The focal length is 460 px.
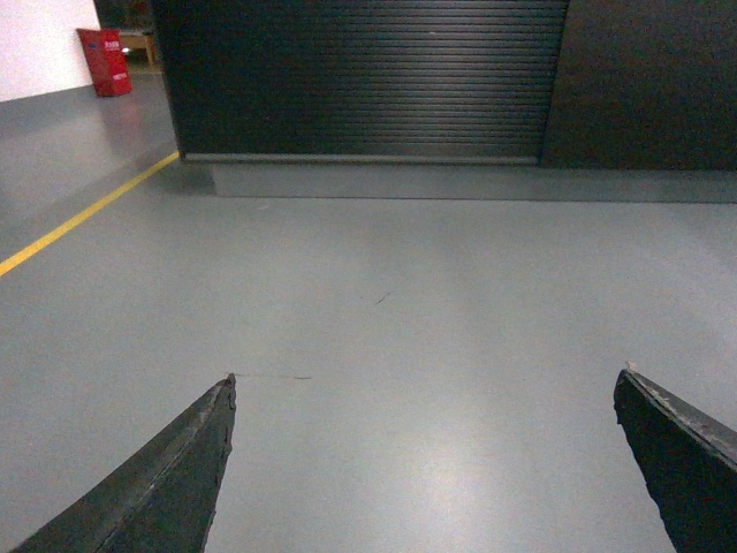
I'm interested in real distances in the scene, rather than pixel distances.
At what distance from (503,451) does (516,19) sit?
1.412 metres

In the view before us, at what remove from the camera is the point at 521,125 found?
1.667 m

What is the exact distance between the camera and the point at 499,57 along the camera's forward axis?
62.53 inches

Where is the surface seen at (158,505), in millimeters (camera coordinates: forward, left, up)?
(71, 34, -34)

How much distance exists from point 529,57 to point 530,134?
25.6 cm

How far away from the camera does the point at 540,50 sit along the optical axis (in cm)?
156.2

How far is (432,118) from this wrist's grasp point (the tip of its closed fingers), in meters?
1.710

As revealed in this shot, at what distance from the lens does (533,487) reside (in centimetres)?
74.0

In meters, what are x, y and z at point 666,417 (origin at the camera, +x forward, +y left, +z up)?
(0.081, -0.051, -0.023)

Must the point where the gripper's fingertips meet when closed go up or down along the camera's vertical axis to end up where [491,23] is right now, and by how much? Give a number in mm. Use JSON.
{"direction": "up", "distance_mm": 908}

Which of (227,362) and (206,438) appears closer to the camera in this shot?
(206,438)

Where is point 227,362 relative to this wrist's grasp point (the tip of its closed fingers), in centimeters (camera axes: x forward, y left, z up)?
(88.8, 33.3, -14.2)

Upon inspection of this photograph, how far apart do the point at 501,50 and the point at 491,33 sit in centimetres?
6.3

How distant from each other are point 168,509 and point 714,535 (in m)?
0.087

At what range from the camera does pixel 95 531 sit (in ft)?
0.202

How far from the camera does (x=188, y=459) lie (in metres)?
0.078

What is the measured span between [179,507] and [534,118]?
70.59 inches

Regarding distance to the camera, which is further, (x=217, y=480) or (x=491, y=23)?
(x=491, y=23)

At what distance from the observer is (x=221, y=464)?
92 mm

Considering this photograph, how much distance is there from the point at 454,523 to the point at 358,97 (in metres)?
1.417

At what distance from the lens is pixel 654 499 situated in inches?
3.41

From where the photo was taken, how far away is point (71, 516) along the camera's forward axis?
0.065 meters

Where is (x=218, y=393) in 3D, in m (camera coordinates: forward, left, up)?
(0.091, 0.032, -0.021)

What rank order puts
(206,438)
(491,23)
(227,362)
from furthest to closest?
(491,23)
(227,362)
(206,438)

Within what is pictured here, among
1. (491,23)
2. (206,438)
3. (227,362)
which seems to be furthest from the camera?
(491,23)

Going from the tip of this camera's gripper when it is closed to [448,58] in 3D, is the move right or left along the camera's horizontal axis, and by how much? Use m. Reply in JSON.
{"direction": "right", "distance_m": 0.234}

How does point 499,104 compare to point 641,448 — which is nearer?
point 641,448
